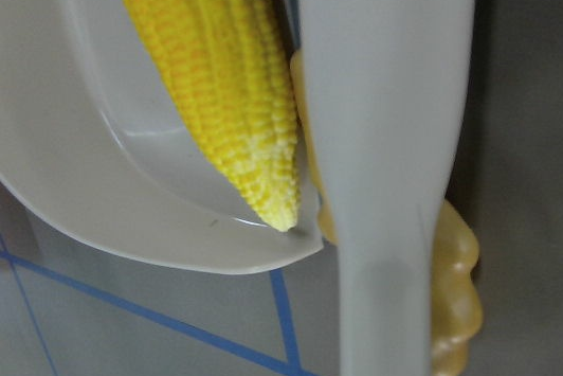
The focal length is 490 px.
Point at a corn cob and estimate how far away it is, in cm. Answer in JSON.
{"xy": [205, 22], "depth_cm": 16.4}
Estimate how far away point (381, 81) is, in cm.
12.0
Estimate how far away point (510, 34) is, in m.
0.149
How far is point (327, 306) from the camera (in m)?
0.245
